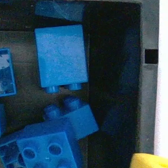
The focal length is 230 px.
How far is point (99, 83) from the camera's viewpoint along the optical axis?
16.1 cm

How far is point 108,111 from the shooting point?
0.146 meters

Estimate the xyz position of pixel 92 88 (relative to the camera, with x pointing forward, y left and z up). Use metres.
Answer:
(0.172, -0.006, -0.004)

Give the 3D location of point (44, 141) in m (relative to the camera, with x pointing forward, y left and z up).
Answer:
(0.123, 0.022, -0.032)

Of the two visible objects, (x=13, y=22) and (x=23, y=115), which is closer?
(x=13, y=22)

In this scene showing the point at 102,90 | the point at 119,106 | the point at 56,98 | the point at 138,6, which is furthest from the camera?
the point at 56,98

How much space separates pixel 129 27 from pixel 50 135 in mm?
71

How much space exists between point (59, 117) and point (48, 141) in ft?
0.082

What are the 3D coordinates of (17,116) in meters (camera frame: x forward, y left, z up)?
(0.171, 0.052, -0.026)

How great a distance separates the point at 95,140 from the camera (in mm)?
166

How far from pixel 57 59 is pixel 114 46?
3.5cm

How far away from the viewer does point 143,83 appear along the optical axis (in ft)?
0.372

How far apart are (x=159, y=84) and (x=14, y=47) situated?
107 millimetres

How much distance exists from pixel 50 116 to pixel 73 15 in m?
0.065

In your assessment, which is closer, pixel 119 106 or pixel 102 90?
pixel 119 106

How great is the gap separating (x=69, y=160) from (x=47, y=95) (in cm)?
6.4

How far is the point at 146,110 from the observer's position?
0.114 meters

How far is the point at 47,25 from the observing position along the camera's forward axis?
149mm

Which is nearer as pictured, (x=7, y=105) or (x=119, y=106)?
(x=119, y=106)

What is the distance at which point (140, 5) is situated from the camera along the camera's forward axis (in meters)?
0.110

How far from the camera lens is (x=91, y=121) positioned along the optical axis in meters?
0.147

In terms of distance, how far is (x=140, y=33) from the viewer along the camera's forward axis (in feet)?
0.366

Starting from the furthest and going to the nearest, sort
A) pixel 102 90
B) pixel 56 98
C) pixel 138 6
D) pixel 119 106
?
pixel 56 98
pixel 102 90
pixel 119 106
pixel 138 6
